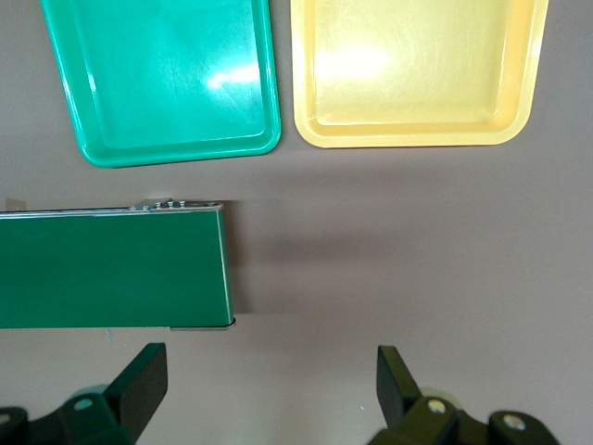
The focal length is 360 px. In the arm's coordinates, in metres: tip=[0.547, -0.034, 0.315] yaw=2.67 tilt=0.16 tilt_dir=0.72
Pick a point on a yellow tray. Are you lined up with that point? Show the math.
Yellow tray: at (394, 73)
Spot straight below the gripper: (302, 206)
Gap right in the picture ≈ 0.109 m
Gap up in the picture ≈ 0.161 m
Picture right, in the arm's axes = (cos(yaw), sin(yaw)) = (cos(2.67), sin(2.67)) = (-0.891, 0.454)
Picture up, in the arm's axes = (-sin(yaw), cos(yaw)) = (-0.454, -0.891)
Move = gap right · picture right + gap up · picture up = 0.109 · (-0.891, 0.454) + 0.161 · (-0.454, -0.891) = (-0.170, -0.094) m
New position = tip + move = (0.547, -0.034) + (-0.170, -0.094) = (0.377, -0.128) m
Length of the move = √((-0.170)² + (-0.094)²) = 0.194 m
Lined up (within 0.02 m)? 0.194 ≥ 0.02, so no
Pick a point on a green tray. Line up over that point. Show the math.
Green tray: at (170, 79)
Spot straight below the gripper: (302, 206)
Gap right in the picture ≈ -0.160 m
Gap up in the picture ≈ 0.159 m
Picture right, in the arm's axes = (cos(yaw), sin(yaw)) = (cos(2.67), sin(2.67)) = (-0.891, 0.454)
Picture up, in the arm's axes = (-sin(yaw), cos(yaw)) = (-0.454, -0.891)
Move = gap right · picture right + gap up · picture up = -0.160 · (-0.891, 0.454) + 0.159 · (-0.454, -0.891) = (0.070, -0.214) m
New position = tip + move = (0.547, -0.034) + (0.070, -0.214) = (0.617, -0.248) m
Length of the move = √(0.070² + (-0.214)²) = 0.225 m
Lined up before moving (within 0.02 m)? 0.225 ≥ 0.02, so no
